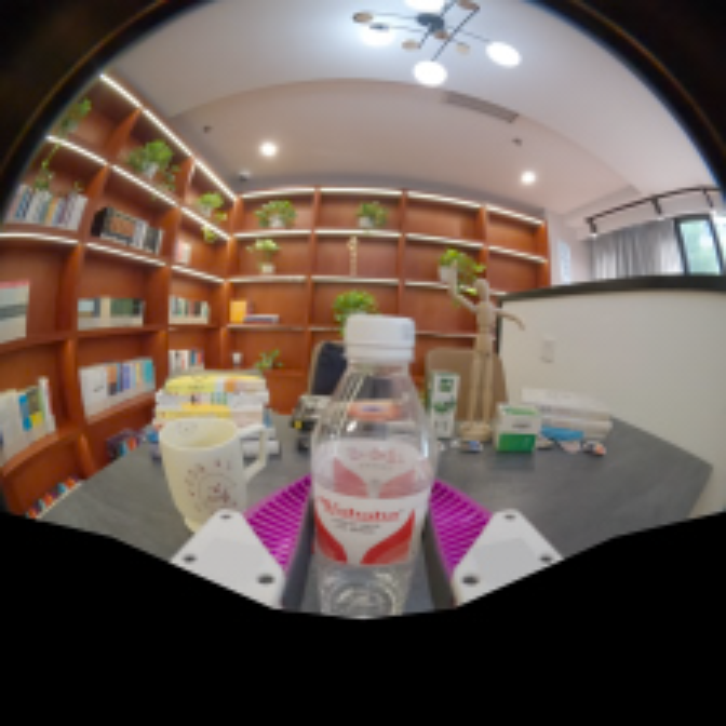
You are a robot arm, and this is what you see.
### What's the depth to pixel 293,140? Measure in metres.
1.64

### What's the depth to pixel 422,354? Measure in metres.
2.60

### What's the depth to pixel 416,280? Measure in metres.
2.40

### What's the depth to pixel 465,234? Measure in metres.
2.49

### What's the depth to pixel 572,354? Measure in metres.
0.84

